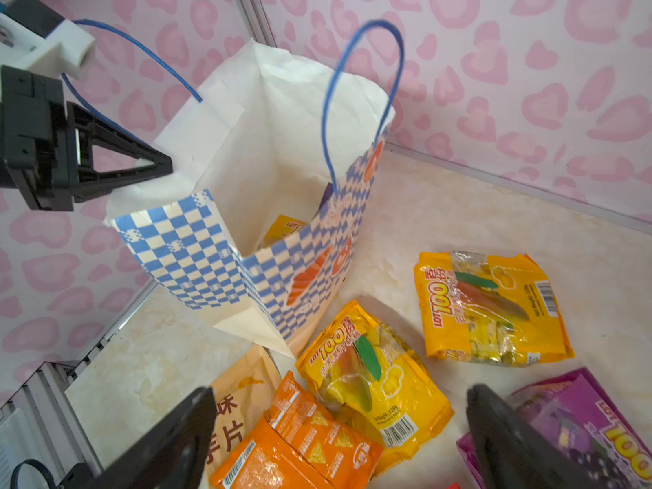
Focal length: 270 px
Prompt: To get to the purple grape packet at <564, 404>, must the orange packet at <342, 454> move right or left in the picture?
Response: Right

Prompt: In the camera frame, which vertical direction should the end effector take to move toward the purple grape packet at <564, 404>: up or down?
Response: Down

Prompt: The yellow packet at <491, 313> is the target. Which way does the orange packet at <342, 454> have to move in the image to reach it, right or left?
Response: Right

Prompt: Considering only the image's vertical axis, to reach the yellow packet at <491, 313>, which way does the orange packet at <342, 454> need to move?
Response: Up

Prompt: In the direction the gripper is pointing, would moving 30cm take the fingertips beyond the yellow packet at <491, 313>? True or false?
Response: True

